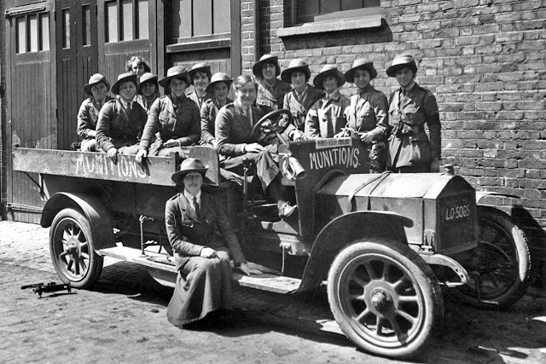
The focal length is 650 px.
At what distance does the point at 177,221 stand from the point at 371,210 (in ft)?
5.79

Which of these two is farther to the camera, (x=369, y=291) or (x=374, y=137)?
(x=374, y=137)

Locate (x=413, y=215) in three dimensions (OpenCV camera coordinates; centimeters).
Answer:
(105, 25, 484)

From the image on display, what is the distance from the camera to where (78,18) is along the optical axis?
34.7 ft

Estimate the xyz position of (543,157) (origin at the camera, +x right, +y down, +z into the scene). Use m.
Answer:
(2.65, -0.24, 6.33)

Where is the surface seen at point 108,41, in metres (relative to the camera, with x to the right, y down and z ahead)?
(-2.60, -2.23, 10.25)

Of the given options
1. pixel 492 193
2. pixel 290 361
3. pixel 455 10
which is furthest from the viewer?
pixel 455 10

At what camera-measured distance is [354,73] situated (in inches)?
266

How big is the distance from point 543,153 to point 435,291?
2.66 m

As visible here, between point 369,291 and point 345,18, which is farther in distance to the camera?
point 345,18

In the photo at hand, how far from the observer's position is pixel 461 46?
6.80 m

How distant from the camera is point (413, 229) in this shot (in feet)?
15.9

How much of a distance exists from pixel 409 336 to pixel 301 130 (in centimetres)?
295

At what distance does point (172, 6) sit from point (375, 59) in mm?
3530

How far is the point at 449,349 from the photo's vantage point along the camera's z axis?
4754 mm

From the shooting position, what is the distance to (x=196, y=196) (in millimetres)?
5684

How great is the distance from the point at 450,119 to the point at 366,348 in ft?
10.3

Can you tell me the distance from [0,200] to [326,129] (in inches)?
302

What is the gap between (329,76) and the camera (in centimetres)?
662

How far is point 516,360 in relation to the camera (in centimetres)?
458

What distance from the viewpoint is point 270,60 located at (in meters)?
7.14

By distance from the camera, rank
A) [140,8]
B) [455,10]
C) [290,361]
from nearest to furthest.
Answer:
[290,361] → [455,10] → [140,8]

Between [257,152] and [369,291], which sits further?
[257,152]
